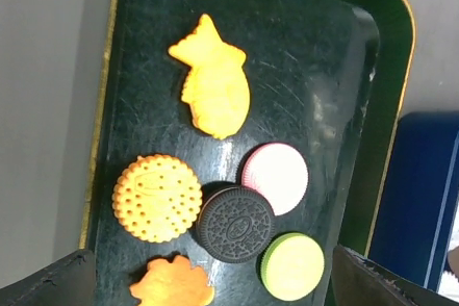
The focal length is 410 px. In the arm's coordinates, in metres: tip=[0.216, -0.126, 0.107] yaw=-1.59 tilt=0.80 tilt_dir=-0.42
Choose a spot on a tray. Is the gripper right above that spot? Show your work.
Tray: at (319, 80)
Spot straight below the gripper: (159, 220)
Error right in the image ≈ 0.106 m
Error up in the image ≈ 0.080 m
Image right, in the arm's axes = (cos(yaw), sin(yaw)) = (cos(-1.59), sin(-1.59)) = (-0.019, -1.000)
Image up, in the arm's axes = (-sin(yaw), cos(yaw)) = (1.000, -0.019)
Move = error right × image right + error up × image up = 0.106 × (-0.019, -1.000) + 0.080 × (1.000, -0.019) = (0.078, -0.108) m
Goal = tip + move = (0.216, -0.126) + (0.078, -0.108) = (0.294, -0.234) m
Distance to move = √(0.078² + (-0.108)²) = 0.133 m
Lined up (within 0.02 m)? 0.133 ≥ 0.02, so no
